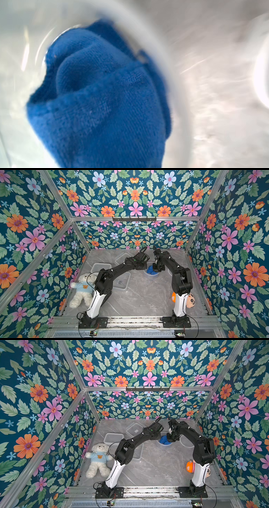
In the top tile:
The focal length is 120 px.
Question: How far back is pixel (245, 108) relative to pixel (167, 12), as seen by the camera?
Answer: 3.3 cm, approximately.

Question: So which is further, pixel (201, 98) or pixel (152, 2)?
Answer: Pixel (201, 98), I'd say.

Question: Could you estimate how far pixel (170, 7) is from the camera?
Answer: 13.0 cm.

